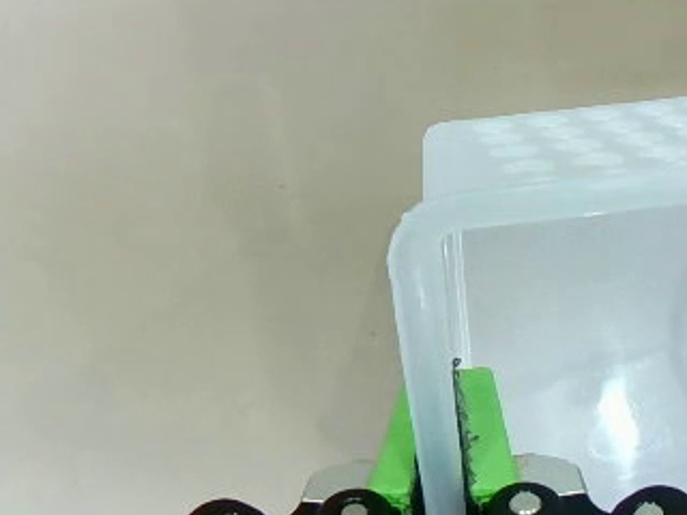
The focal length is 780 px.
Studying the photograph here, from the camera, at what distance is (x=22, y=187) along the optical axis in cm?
23.3

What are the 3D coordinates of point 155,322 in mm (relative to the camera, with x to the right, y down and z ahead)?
(-61, 22, 246)

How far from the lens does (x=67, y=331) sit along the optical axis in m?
0.26

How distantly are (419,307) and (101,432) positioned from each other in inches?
7.91

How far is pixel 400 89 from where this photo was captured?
20.1 cm

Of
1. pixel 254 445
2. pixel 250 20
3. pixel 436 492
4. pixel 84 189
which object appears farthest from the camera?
pixel 254 445

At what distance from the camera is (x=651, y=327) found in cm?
20.3

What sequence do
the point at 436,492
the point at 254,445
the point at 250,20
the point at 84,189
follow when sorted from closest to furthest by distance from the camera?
the point at 436,492 → the point at 250,20 → the point at 84,189 → the point at 254,445

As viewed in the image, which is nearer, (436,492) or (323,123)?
(436,492)

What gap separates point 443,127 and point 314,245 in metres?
0.06

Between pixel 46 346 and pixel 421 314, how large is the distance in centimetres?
19.1

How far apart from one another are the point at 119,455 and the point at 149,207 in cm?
10.5

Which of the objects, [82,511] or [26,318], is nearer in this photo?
[26,318]

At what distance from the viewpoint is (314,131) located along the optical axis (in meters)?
0.21

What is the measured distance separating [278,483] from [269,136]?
12.7cm

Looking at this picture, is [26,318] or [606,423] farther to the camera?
[26,318]

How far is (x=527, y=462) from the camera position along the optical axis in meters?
0.12

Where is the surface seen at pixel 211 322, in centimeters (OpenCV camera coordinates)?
(-4.2, 2.1, 24.2)

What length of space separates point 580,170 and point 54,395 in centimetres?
22.3

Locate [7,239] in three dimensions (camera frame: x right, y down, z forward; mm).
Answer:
(-112, -4, 242)

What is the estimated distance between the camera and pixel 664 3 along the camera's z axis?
0.590 feet

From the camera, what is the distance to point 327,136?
20.9 centimetres

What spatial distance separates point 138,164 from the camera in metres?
0.22
